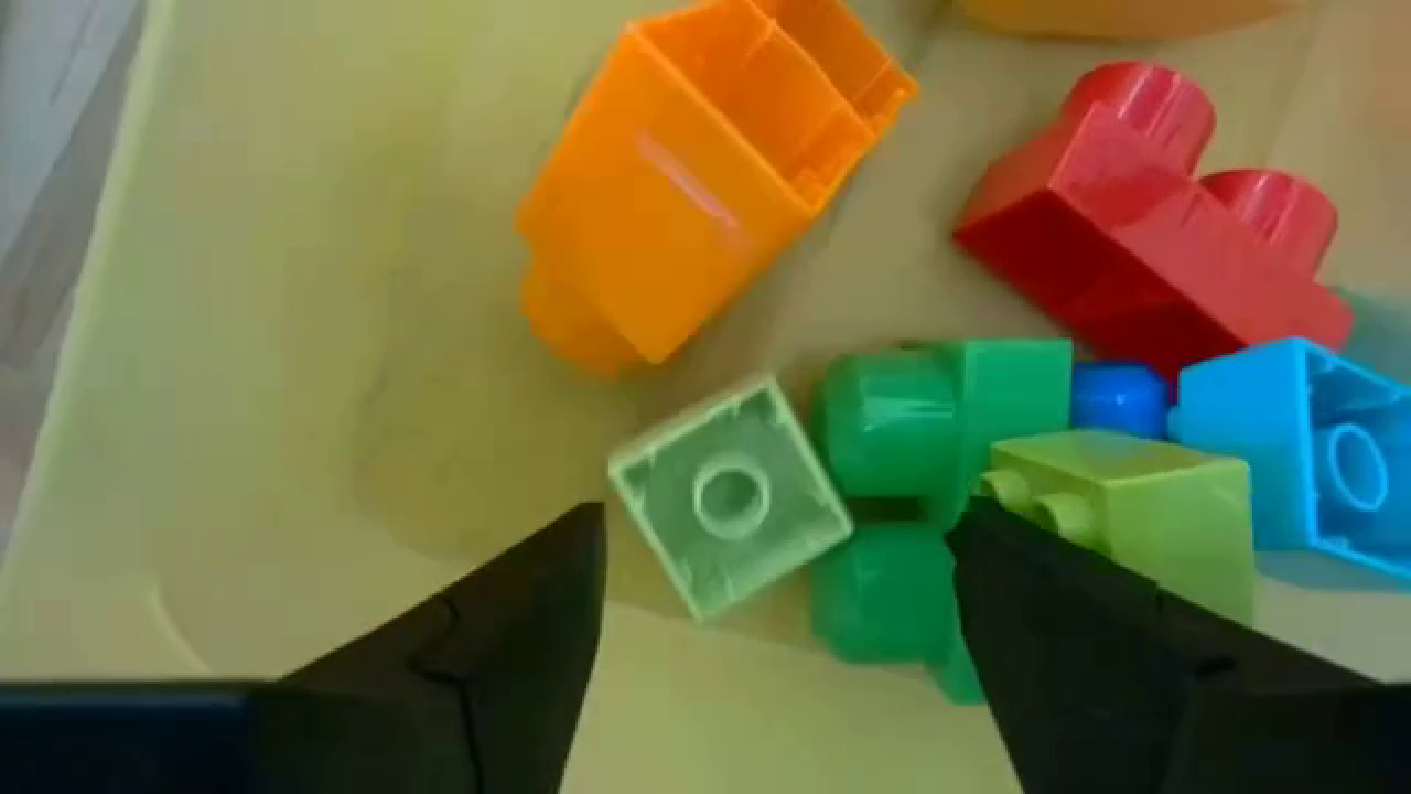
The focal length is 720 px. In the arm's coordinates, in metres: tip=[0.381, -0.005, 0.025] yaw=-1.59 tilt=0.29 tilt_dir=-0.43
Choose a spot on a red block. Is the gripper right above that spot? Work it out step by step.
Red block: pixel (1136, 210)
Spot straight below the gripper: (762, 510)
Gap right in the picture ≈ 0.061 m
Gap up in the picture ≈ 0.050 m
Picture right, in the arm's axes = (cos(yaw), sin(yaw)) = (cos(-1.59), sin(-1.59)) = (-0.019, -1.000)
Picture up, in the arm's axes = (-sin(yaw), cos(yaw)) = (1.000, -0.019)
Move = gap right × picture right + gap up × picture up = 0.061 × (-0.019, -1.000) + 0.050 × (1.000, -0.019) = (0.049, -0.062) m
Target = tip + move = (0.381, -0.005) + (0.049, -0.062) = (0.430, -0.067) m
Length of the move = √(0.049² + (-0.062)²) = 0.079 m
Lined up (within 0.02 m)? 0.079 ≥ 0.02, so no
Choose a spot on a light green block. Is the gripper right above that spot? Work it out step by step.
Light green block: pixel (728, 497)
Spot straight below the gripper: (762, 510)
Gap right in the picture ≈ -0.005 m
Gap up in the picture ≈ 0.002 m
Picture right, in the arm's axes = (cos(yaw), sin(yaw)) = (cos(-1.59), sin(-1.59)) = (-0.019, -1.000)
Picture up, in the arm's axes = (-sin(yaw), cos(yaw)) = (1.000, -0.019)
Move = gap right × picture right + gap up × picture up = -0.005 × (-0.019, -1.000) + 0.002 × (1.000, -0.019) = (0.002, 0.005) m
Target = tip + move = (0.381, -0.005) + (0.002, 0.005) = (0.383, 0.000) m
Length of the move = √(0.002² + 0.005²) = 0.005 m
Lined up (within 0.02 m)? 0.005 < 0.02, so yes
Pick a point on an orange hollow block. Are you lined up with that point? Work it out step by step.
Orange hollow block: pixel (706, 164)
Spot straight below the gripper: (762, 510)
Gap right in the picture ≈ -0.012 m
Gap up in the picture ≈ 0.051 m
Picture right, in the arm's axes = (cos(yaw), sin(yaw)) = (cos(-1.59), sin(-1.59)) = (-0.019, -1.000)
Picture up, in the arm's axes = (-sin(yaw), cos(yaw)) = (1.000, -0.019)
Move = gap right × picture right + gap up × picture up = -0.012 × (-0.019, -1.000) + 0.051 × (1.000, -0.019) = (0.051, 0.011) m
Target = tip + move = (0.381, -0.005) + (0.051, 0.011) = (0.432, 0.006) m
Length of the move = √(0.051² + 0.011²) = 0.052 m
Lined up (within 0.02 m)? 0.052 ≥ 0.02, so no
